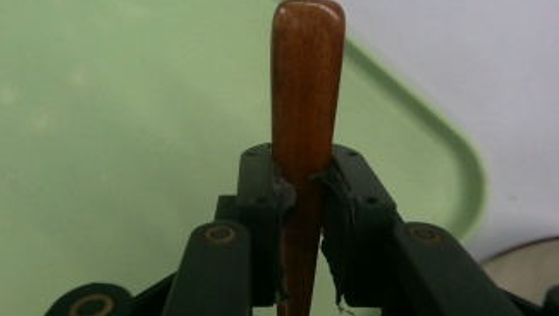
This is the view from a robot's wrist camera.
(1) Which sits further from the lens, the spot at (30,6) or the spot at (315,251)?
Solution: the spot at (30,6)
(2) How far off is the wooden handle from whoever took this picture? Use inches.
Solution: 3.3 inches
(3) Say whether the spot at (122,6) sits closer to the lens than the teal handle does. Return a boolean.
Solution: can't see any teal handle
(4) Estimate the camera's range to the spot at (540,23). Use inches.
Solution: 7.7 inches
